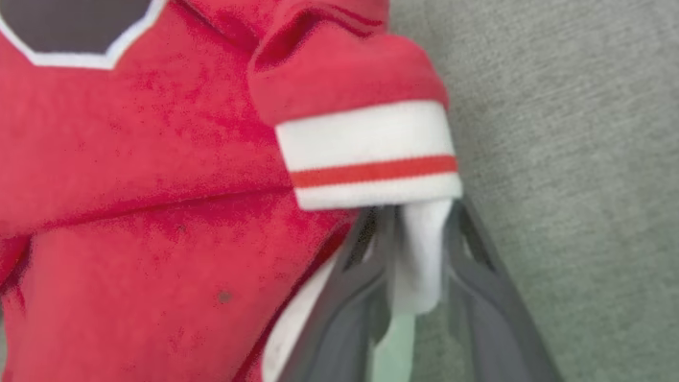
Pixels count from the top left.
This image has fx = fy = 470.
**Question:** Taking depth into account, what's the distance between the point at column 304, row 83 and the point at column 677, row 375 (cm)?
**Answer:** Just about 10.5 centimetres.

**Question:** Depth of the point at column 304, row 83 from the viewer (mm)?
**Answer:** Roughly 92 millimetres.

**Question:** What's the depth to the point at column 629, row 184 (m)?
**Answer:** Somewhere near 0.109 metres.

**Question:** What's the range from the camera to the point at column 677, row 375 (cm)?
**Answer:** It's 9.7 centimetres away.

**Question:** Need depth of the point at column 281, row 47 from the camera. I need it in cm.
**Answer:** It's about 9.6 centimetres away.

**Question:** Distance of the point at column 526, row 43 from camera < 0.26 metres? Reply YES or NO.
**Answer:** YES

